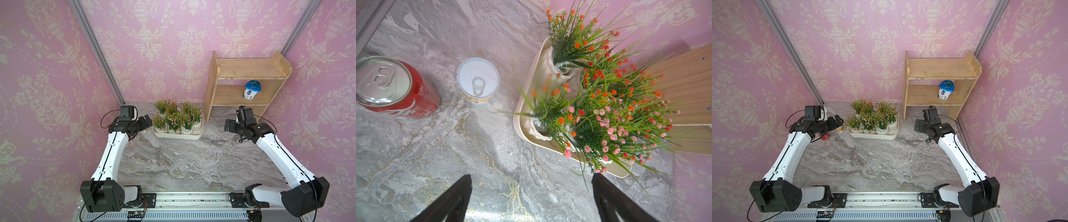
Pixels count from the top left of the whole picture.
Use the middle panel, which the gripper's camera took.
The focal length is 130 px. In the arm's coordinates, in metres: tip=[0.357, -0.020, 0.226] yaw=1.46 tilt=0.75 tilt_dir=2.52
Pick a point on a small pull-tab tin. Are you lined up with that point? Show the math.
Small pull-tab tin: pixel (478, 80)
Going straight down, the gripper lands at: (493, 147)
Gap right in the picture ~ -0.042 m
Gap up in the picture ~ 0.122 m
Picture right, in the arm's axes = (cos(yaw), sin(yaw)) = (cos(1.46), sin(1.46)) = (0.111, 0.994)
Picture up, in the arm's axes = (-sin(yaw), cos(yaw)) = (-0.994, 0.111)
Move = gap right * picture right + gap up * picture up = -0.042 * (0.111, 0.994) + 0.122 * (-0.994, 0.111) = (-0.126, -0.028) m
Target = tip + move = (0.357, -0.020) + (-0.126, -0.028) = (0.231, -0.048) m
Distance to move = sqrt((-0.126)**2 + (-0.028)**2) = 0.129 m
Lined up (within 0.02 m)? 0.129 >= 0.02, so no
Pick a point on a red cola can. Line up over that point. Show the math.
Red cola can: pixel (394, 90)
Going straight down, the gripper lands at: (493, 147)
Gap right in the picture ~ -0.130 m
Gap up in the picture ~ 0.078 m
Picture right, in the arm's axes = (cos(yaw), sin(yaw)) = (cos(1.46), sin(1.46)) = (0.111, 0.994)
Picture up, in the arm's axes = (-sin(yaw), cos(yaw)) = (-0.994, 0.111)
Move = gap right * picture right + gap up * picture up = -0.130 * (0.111, 0.994) + 0.078 * (-0.994, 0.111) = (-0.092, -0.121) m
Target = tip + move = (0.357, -0.020) + (-0.092, -0.121) = (0.265, -0.141) m
Distance to move = sqrt((-0.092)**2 + (-0.121)**2) = 0.152 m
Lined up before the move (within 0.02 m)? 0.152 >= 0.02, so no
